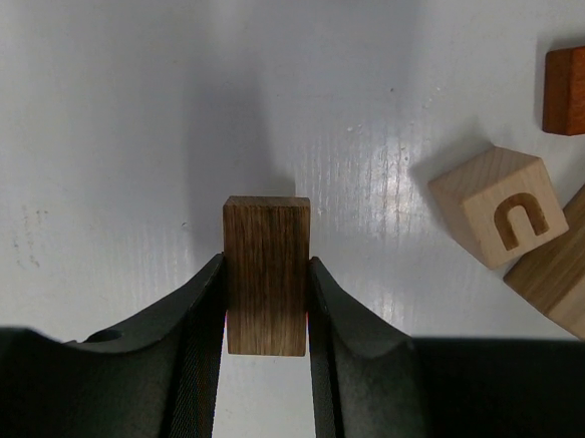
(1) Along the viewing direction, how far away is the dark brown block at [266, 238]? [millimetres]
Solution: about 135 mm
(2) What's the z-distance of the longer tan block at [566, 276] from the camera? [millimetres]
Solution: about 146 mm
(3) Does the small reddish cube at [576, 88] fall at a range of less than 250 mm from the camera? (Y/N)
Solution: Y
(4) Quick one: the notched tan cube at [498, 219] or the surface at [324, 328], which is farther out from the camera?
Solution: the notched tan cube at [498, 219]
(5) Give me the range from the camera to the surface at [543, 172]. [millimetres]
Solution: about 128 mm
(6) Determine the distance from the notched tan cube at [498, 219] to the dark brown block at [266, 238]. [millimetres]
Solution: about 79 mm
(7) I want to know how far the surface at [167, 127] is from the camera. [millimetres]
Solution: about 147 mm
